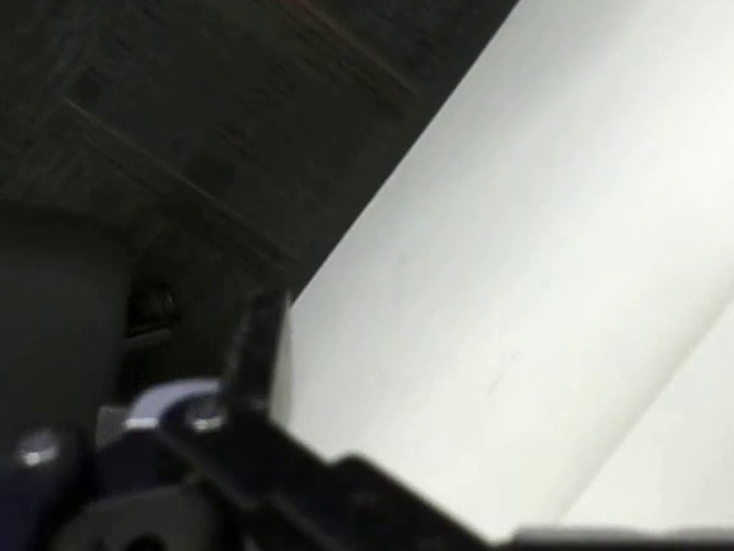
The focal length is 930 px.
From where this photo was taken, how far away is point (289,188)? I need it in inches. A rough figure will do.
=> 52
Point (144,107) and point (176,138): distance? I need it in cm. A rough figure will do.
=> 6
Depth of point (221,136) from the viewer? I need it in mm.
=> 1271
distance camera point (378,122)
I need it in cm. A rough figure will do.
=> 131
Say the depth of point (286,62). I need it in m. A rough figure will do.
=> 1.26
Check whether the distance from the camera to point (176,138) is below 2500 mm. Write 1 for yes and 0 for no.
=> 1
